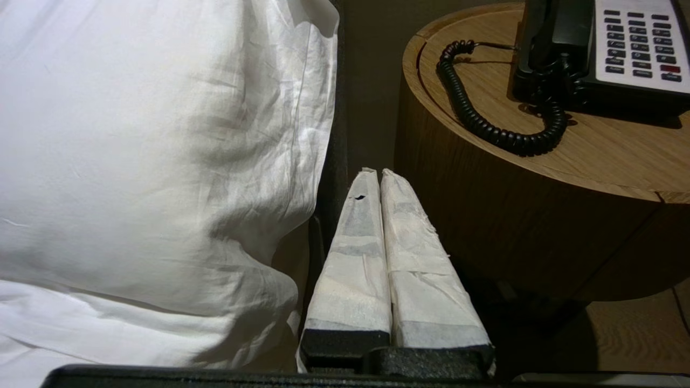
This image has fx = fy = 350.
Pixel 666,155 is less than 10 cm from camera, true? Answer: No
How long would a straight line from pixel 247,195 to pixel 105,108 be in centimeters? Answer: About 11.1 cm apart.
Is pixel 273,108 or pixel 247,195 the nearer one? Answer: Pixel 247,195 is nearer.
